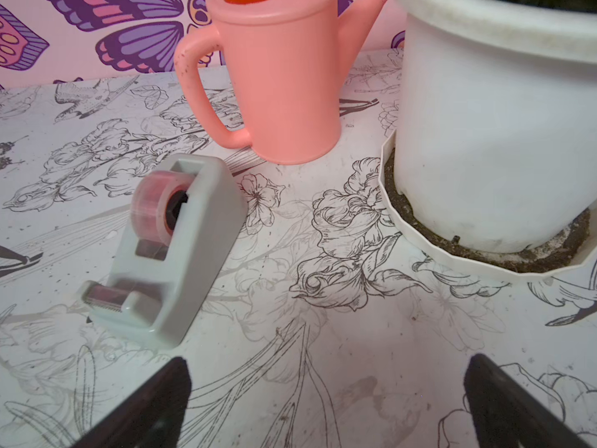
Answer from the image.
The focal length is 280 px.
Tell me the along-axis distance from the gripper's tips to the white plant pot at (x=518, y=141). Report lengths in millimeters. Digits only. 65
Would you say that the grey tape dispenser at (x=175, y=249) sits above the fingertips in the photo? Yes
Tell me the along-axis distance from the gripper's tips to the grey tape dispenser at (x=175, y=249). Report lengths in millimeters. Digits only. 82
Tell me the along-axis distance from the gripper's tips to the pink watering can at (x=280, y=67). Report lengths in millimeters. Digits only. 164
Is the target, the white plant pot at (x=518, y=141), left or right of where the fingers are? right
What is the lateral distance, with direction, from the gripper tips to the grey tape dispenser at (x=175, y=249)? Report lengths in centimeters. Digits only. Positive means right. -9.4
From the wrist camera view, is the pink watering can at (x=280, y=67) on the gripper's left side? Yes
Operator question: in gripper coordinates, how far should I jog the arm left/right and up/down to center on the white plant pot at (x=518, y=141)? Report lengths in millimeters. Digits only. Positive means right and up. [85, 58]
